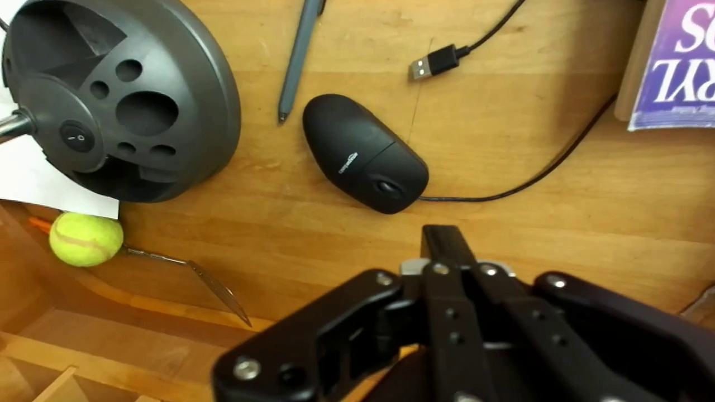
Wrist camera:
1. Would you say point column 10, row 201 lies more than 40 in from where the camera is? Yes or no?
No.
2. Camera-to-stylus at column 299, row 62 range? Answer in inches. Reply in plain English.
11.4 in.
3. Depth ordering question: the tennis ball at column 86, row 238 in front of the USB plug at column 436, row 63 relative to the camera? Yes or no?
No.
